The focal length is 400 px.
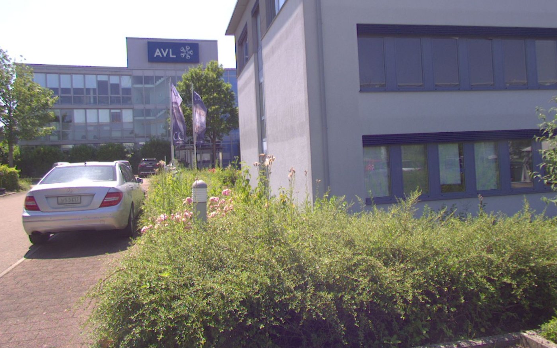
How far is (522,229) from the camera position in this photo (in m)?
11.5

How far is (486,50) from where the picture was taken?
41.9 feet

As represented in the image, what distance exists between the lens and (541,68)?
12.7 meters

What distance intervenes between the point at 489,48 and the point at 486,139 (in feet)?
9.21

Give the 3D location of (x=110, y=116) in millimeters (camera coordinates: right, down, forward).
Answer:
(-18078, -5988, 41205)

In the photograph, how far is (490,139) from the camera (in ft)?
41.7

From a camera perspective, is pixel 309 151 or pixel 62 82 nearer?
pixel 309 151

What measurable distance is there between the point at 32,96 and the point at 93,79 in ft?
38.6

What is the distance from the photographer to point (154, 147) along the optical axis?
3896 centimetres

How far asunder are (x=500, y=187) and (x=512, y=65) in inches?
152

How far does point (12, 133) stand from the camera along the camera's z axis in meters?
30.7

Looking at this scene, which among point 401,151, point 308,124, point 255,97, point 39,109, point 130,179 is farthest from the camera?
point 39,109

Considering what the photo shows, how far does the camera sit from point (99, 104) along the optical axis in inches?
1611

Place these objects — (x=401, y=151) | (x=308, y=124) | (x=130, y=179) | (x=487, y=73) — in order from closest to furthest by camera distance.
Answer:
1. (x=130, y=179)
2. (x=308, y=124)
3. (x=401, y=151)
4. (x=487, y=73)

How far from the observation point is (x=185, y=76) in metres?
36.5

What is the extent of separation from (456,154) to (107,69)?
127ft

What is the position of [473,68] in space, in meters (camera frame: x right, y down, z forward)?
(6.13, -3.23, 12.64)

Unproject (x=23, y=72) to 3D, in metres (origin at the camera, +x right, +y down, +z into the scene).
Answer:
(-21.60, -8.35, 31.83)

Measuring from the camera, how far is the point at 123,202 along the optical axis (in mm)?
6803

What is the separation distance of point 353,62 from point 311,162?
308cm

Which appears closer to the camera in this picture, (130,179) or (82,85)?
(130,179)

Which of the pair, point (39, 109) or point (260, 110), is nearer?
point (260, 110)

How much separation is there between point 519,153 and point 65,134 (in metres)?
39.9
